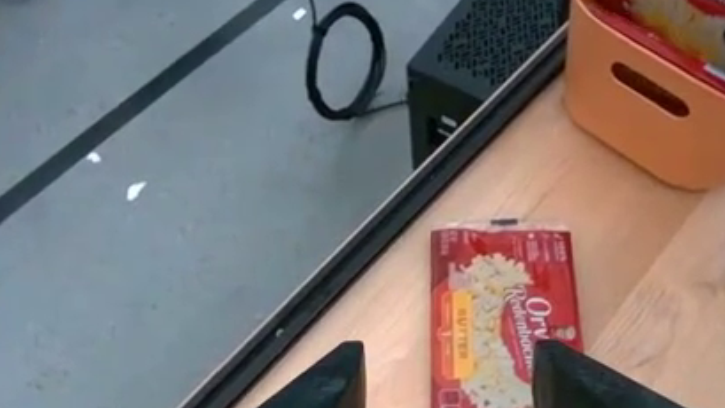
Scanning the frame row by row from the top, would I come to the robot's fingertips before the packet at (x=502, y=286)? no
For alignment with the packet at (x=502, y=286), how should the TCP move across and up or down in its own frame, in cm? right by 5.6 and down by 9.5
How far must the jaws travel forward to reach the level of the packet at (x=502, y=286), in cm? 27.8
